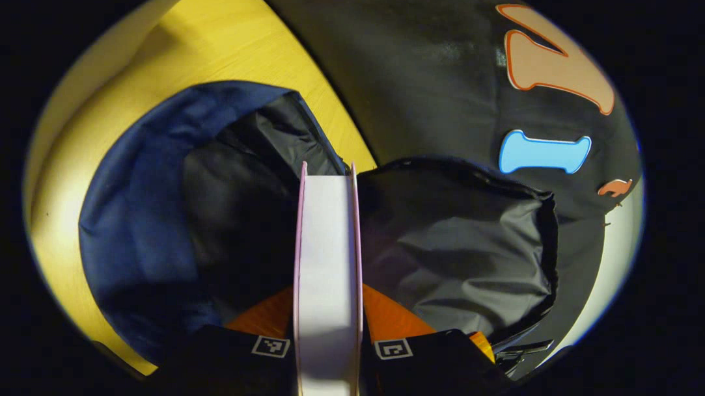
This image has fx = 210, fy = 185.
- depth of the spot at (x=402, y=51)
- 233 mm
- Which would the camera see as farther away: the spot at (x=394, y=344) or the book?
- the book
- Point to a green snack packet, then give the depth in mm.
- I can't answer that: there isn't a green snack packet in the photo.
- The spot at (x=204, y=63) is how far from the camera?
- 134 mm
